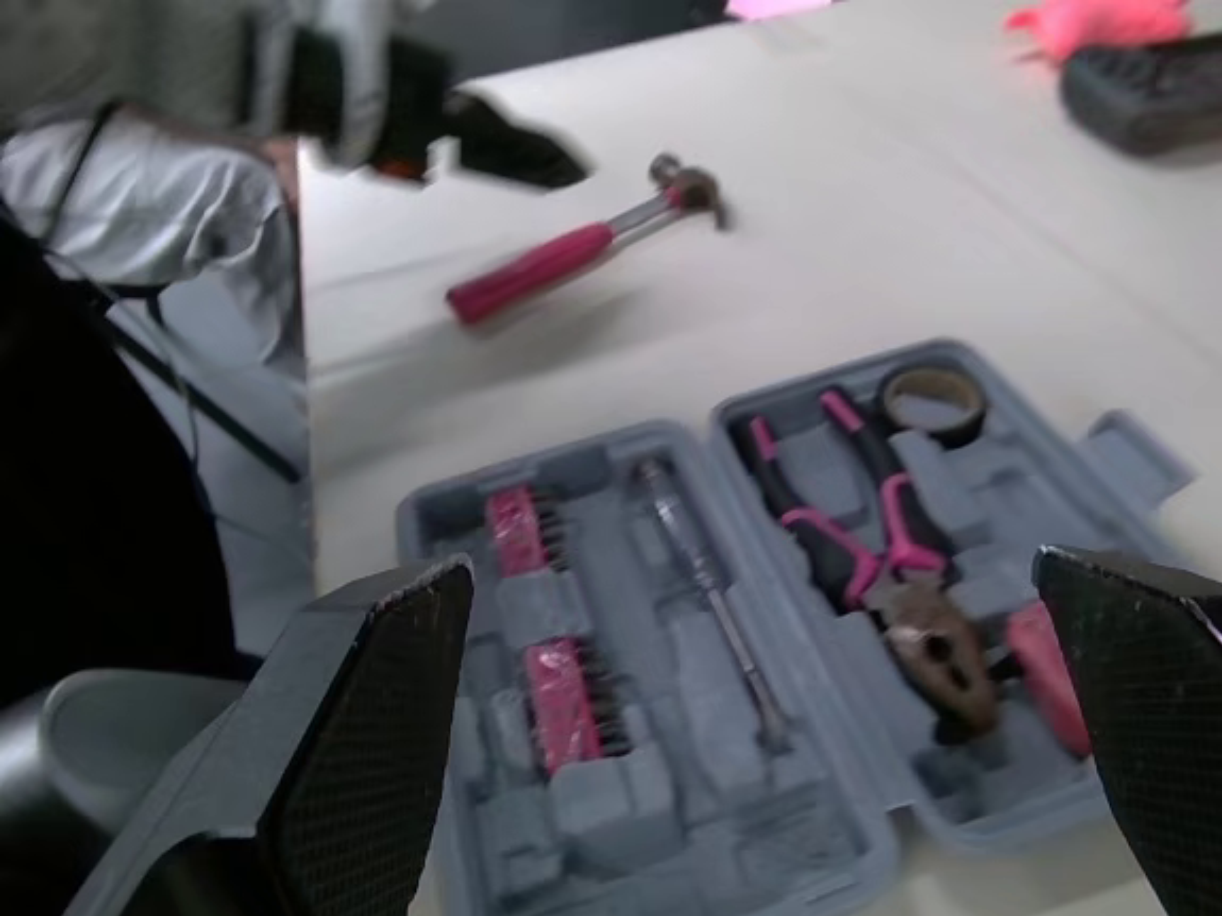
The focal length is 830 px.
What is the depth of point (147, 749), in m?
0.36
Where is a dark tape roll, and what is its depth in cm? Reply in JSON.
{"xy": [951, 387], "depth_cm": 34.5}
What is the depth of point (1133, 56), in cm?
49.3
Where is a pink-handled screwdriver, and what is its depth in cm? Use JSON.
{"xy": [687, 185], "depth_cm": 48.7}
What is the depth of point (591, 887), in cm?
22.9
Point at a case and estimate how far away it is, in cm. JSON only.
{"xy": [621, 876], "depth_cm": 23.1}
